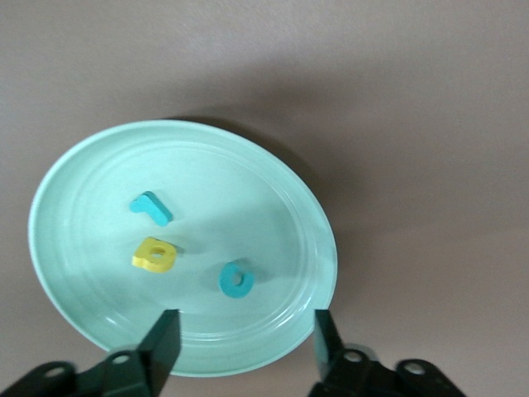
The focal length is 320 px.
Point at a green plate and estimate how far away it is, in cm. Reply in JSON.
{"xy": [74, 165], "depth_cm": 18.4}
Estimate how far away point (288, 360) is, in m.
0.272
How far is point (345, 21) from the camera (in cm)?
16.9
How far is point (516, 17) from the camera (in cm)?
16.7
